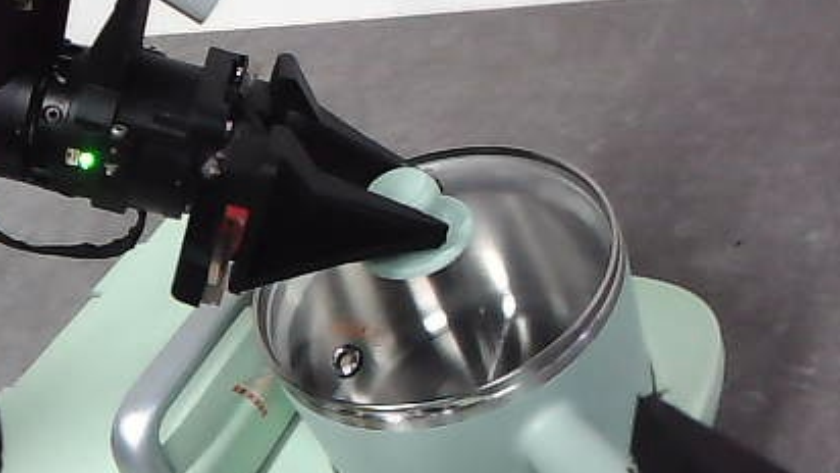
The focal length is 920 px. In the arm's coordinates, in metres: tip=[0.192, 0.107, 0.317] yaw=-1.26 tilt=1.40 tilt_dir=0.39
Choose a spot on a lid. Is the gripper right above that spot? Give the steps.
Lid: at (504, 235)
Spot straight below the gripper: below the picture
Offset right in the picture ≈ 0.025 m
Offset up in the picture ≈ 0.223 m
Picture right, in the arm's axes = (cos(yaw), sin(yaw)) = (cos(-1.26), sin(-1.26)) = (0.306, -0.952)
Picture up, in the arm's axes = (-sin(yaw), cos(yaw)) = (0.952, 0.306)
Move = offset right · picture right + offset up · picture up = 0.025 · (0.306, -0.952) + 0.223 · (0.952, 0.306) = (0.220, 0.044) m
Target = tip + move = (0.192, 0.107) + (0.220, 0.044) = (0.412, 0.151) m
Length of the move = √(0.220² + 0.044²) = 0.224 m
Lined up (within 0.02 m)? 0.224 ≥ 0.02, so no
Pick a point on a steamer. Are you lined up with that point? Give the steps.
Steamer: at (463, 459)
Spot straight below the gripper: below the picture
Offset right in the picture ≈ -0.016 m
Offset up in the picture ≈ 0.153 m
Picture right, in the arm's axes = (cos(yaw), sin(yaw)) = (cos(-1.26), sin(-1.26)) = (0.306, -0.952)
Picture up, in the arm's axes = (-sin(yaw), cos(yaw)) = (0.952, 0.306)
Move = offset right · picture right + offset up · picture up = -0.016 · (0.306, -0.952) + 0.153 · (0.952, 0.306) = (0.141, 0.062) m
Target = tip + move = (0.192, 0.107) + (0.141, 0.062) = (0.333, 0.169) m
Length of the move = √(0.141² + 0.062²) = 0.154 m
Lined up (within 0.02 m)? 0.154 ≥ 0.02, so no
